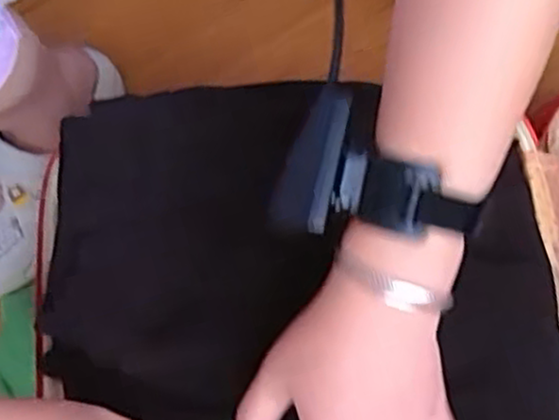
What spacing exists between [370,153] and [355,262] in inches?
2.12

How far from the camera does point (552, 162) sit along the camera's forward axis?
521mm

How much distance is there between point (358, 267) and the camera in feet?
1.140

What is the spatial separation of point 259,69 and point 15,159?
0.824 feet

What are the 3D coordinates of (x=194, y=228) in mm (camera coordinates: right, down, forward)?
(-54, 12, 482)

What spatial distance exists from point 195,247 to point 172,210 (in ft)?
0.094

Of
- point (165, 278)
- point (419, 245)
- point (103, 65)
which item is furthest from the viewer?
point (103, 65)

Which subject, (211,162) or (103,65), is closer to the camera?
(211,162)

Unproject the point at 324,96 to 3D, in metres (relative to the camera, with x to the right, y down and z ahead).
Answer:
(0.023, -0.056, 0.366)

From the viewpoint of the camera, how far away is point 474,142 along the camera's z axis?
0.322 meters

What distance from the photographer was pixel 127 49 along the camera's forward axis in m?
0.760

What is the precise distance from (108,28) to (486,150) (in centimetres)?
53.2

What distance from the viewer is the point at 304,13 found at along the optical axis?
0.767m

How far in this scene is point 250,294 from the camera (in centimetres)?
47.5

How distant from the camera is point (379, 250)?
34.2 centimetres

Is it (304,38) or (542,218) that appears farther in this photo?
(304,38)

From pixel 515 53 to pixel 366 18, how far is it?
446 mm

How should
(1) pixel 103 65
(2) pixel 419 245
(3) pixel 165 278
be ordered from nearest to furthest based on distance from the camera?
(2) pixel 419 245 < (3) pixel 165 278 < (1) pixel 103 65

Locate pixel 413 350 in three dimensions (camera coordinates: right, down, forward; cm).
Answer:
(6.7, 7.1, 36.1)

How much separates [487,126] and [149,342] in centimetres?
25.2

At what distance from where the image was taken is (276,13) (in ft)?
2.529

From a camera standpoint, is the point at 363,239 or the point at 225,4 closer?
the point at 363,239

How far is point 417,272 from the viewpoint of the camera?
33.6 centimetres
